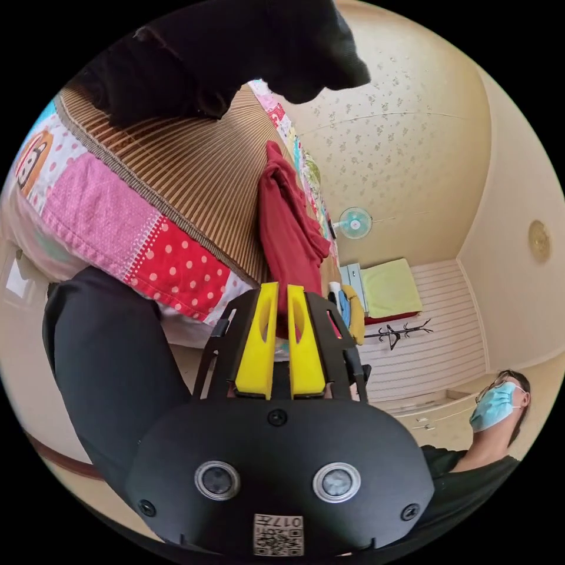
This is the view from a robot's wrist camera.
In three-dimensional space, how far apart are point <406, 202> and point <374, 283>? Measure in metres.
About 1.75 meters.
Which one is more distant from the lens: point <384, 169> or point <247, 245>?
Point <384, 169>.
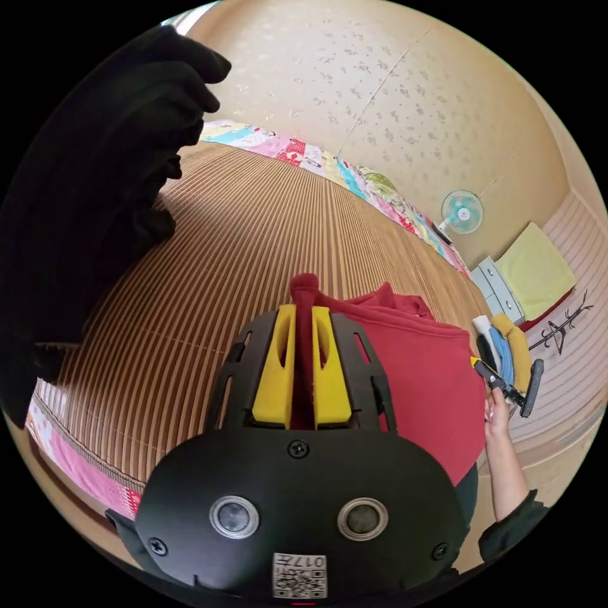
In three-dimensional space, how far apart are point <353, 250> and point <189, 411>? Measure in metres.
About 0.51 meters.
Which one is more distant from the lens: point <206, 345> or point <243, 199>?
Point <243, 199>.
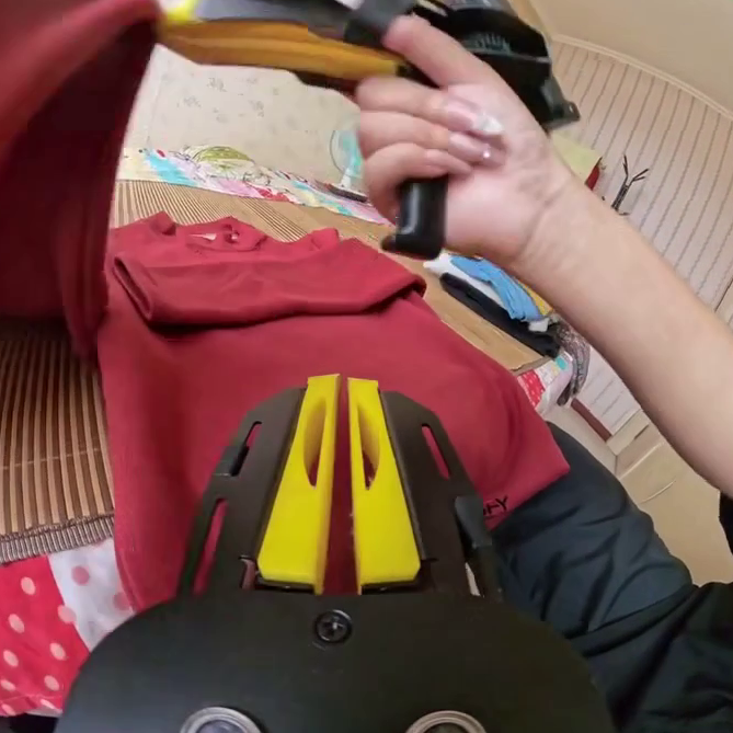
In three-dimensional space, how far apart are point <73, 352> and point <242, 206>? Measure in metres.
About 0.85 meters.
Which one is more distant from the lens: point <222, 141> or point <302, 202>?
Point <222, 141>.
